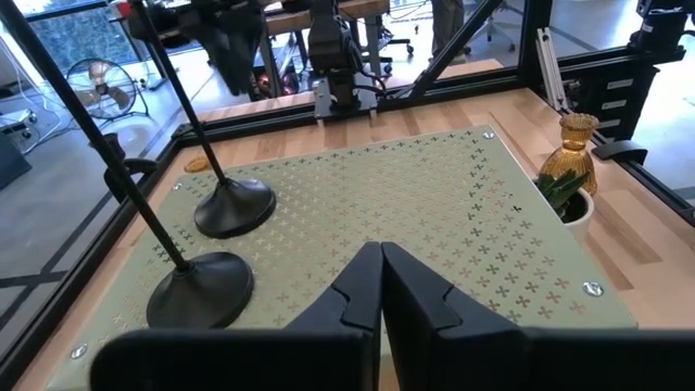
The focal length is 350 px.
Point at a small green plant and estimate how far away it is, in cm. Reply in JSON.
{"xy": [558, 189], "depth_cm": 33.1}
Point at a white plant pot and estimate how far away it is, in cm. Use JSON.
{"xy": [580, 223], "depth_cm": 31.6}
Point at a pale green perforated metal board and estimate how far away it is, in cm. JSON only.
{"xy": [436, 193], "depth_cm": 27.7}
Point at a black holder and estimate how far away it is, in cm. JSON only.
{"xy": [237, 207], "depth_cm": 28.5}
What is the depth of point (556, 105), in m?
0.621
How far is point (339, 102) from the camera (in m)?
0.722
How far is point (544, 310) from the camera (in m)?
0.186
